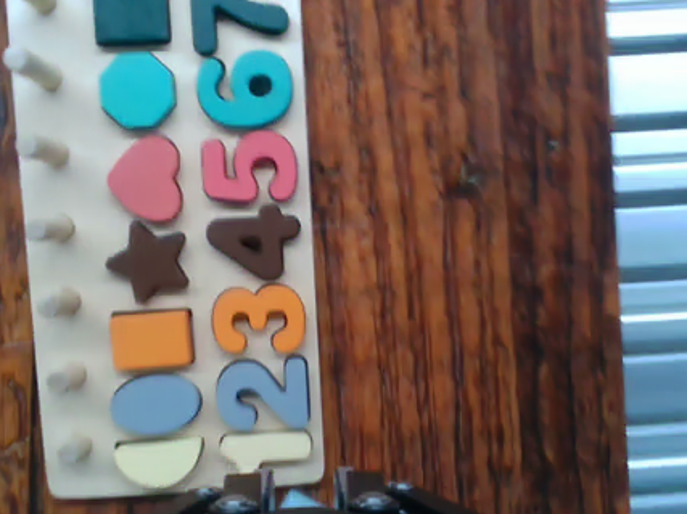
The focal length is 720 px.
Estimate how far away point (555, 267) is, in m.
0.379
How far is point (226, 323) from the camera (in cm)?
36.5
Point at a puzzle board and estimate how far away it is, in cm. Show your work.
Location: (158, 367)
Edges: (28, 250), (311, 235)
Size in the image = sqrt((311 - 28)**2 + (250 - 235)**2) = 283 px
Physical size ~ 14.2 cm
Distance from the camera = focal length * physical size / size in the image = 720 * 14.2 / 283 = 36.1 cm
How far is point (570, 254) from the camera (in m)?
0.378
